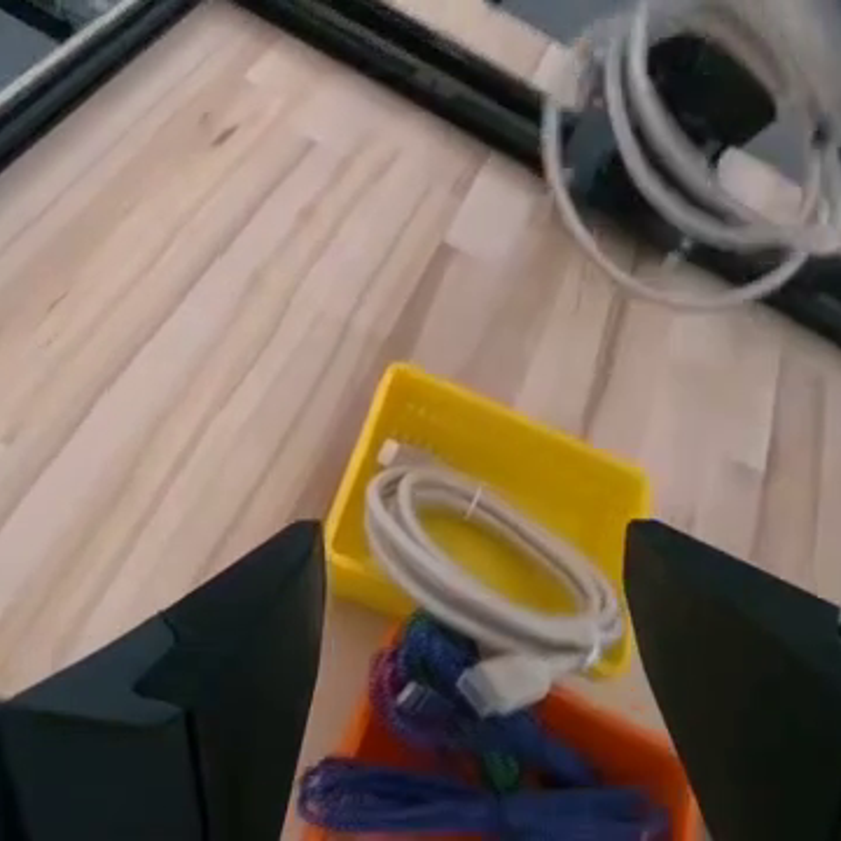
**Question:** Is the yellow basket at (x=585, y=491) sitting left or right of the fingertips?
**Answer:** right

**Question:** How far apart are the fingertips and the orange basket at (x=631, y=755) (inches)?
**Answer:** 10.9

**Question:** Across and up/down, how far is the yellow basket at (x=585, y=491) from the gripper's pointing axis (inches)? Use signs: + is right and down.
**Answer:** (3.2, 4.6)

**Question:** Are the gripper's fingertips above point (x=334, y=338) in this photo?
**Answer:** no

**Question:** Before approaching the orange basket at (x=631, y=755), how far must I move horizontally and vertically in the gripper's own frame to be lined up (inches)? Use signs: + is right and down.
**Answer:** (3.4, 7.8)

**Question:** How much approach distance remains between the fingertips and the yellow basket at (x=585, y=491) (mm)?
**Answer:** 277

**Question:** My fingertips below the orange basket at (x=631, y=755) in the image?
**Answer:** no

